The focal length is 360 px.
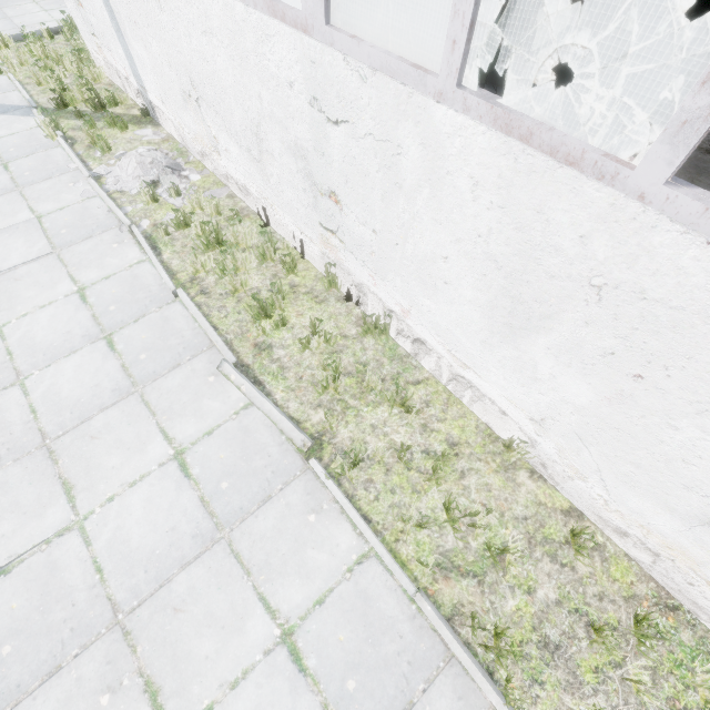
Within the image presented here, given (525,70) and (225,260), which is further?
(525,70)

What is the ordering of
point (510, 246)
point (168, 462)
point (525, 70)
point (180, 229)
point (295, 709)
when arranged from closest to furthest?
1. point (510, 246)
2. point (295, 709)
3. point (168, 462)
4. point (180, 229)
5. point (525, 70)

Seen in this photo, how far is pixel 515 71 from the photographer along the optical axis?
7.69 meters

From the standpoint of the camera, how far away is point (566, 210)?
2.07 meters

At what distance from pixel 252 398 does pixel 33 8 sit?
1557 centimetres

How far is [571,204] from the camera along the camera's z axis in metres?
2.03

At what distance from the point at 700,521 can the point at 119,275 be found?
681cm

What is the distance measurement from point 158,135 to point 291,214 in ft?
14.6

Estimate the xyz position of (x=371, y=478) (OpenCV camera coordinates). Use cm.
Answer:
(17, 128, 368)

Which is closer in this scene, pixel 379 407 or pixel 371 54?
pixel 371 54

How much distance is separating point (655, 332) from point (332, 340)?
3240mm

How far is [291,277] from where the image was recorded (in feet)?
16.9

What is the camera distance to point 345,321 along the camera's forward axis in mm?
4750

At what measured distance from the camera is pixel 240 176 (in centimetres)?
559

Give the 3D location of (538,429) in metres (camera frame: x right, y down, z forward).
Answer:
(1.74, 0.71, 3.37)

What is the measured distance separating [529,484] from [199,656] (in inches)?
133

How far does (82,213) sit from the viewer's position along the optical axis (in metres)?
5.80

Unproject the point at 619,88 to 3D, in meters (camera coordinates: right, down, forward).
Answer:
(5.46, -5.51, 7.33)

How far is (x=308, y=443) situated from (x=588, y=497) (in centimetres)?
275

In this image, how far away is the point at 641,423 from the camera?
247 cm

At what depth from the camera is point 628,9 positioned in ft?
19.5

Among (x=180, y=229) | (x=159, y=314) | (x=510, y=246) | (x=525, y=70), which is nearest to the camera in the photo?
(x=510, y=246)

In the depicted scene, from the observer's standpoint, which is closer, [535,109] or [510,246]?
[510,246]
